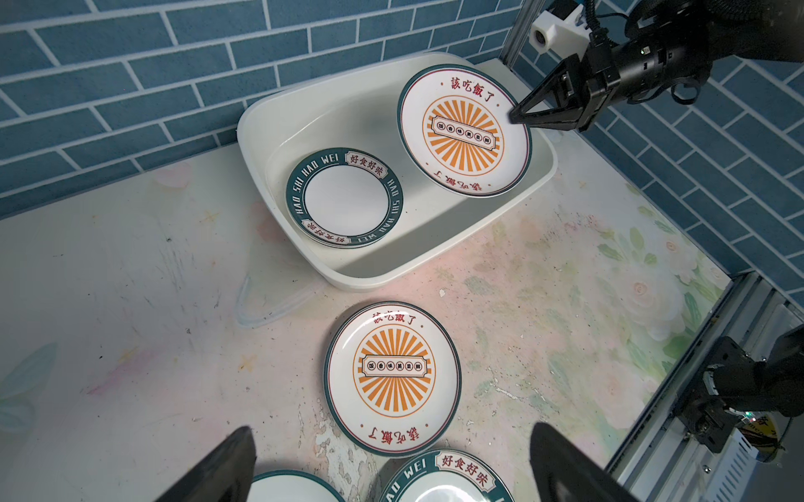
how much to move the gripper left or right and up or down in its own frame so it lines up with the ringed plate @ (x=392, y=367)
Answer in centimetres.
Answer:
left: 0.2 centimetres, down: 19.4 centimetres
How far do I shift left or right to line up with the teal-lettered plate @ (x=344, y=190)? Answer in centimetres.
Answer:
left: 7.9 centimetres
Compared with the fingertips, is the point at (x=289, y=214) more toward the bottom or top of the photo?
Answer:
top
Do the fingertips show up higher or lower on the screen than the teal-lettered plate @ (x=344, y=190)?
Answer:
lower
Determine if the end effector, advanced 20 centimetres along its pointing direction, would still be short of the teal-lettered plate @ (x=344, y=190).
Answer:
yes
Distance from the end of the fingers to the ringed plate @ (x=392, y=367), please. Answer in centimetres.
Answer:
29.2 centimetres
